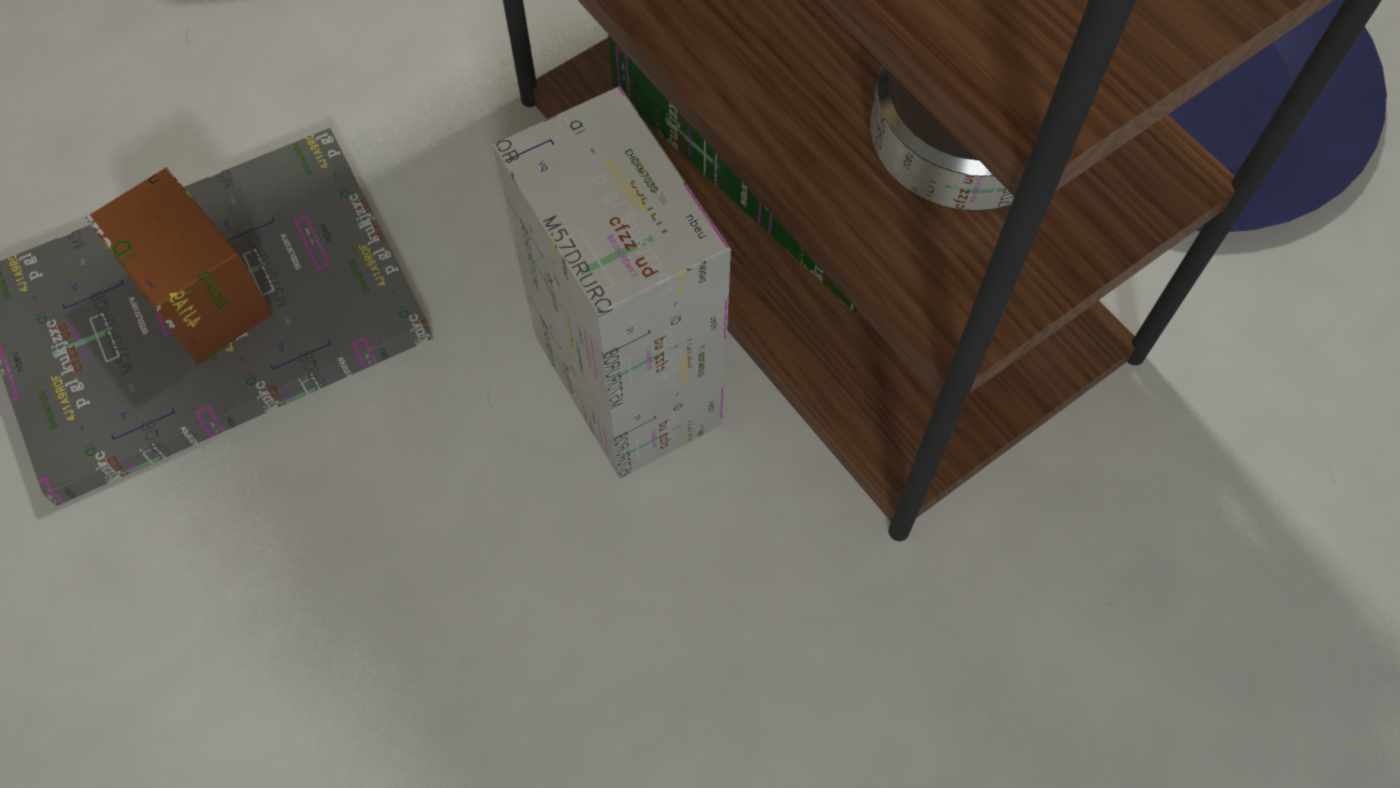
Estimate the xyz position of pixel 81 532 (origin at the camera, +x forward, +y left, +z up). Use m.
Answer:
(0.706, 0.318, -0.071)

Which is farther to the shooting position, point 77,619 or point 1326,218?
point 1326,218

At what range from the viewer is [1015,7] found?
450 mm

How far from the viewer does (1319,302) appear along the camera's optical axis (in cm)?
76.7

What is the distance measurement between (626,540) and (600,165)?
210 millimetres

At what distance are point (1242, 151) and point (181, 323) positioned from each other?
0.600 metres

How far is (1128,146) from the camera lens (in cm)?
61.0

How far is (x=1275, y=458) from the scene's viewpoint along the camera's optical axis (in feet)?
2.384

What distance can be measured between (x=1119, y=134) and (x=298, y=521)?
46.1 cm

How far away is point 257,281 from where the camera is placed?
750 mm

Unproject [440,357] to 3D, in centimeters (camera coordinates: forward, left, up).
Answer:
(75.0, 14.2, 2.0)

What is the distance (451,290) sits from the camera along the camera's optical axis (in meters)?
0.768

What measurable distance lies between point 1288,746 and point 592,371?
380 mm

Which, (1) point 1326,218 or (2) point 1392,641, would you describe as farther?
(1) point 1326,218

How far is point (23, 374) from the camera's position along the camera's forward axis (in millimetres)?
725

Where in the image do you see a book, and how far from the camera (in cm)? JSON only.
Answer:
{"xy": [138, 378], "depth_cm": 72.5}

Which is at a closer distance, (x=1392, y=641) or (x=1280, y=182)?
(x=1392, y=641)

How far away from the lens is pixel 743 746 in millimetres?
661
